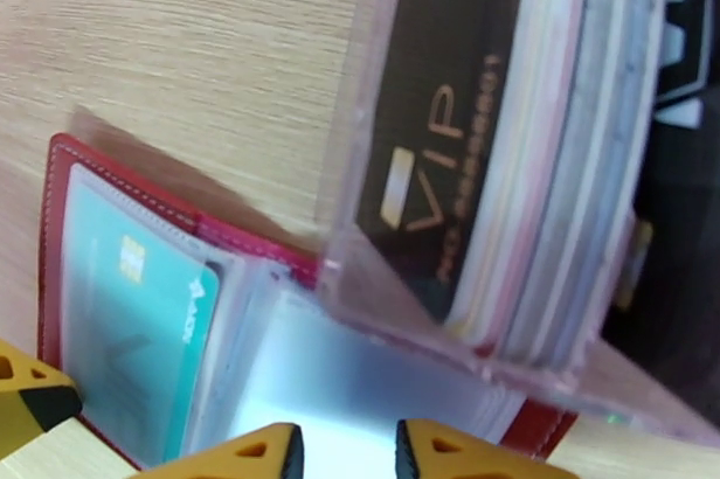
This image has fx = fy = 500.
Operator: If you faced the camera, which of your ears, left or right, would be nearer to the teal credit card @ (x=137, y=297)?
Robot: right
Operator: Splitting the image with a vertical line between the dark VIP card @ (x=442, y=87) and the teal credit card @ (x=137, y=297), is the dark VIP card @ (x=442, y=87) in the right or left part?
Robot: right
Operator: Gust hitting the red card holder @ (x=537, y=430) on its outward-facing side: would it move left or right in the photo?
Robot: left
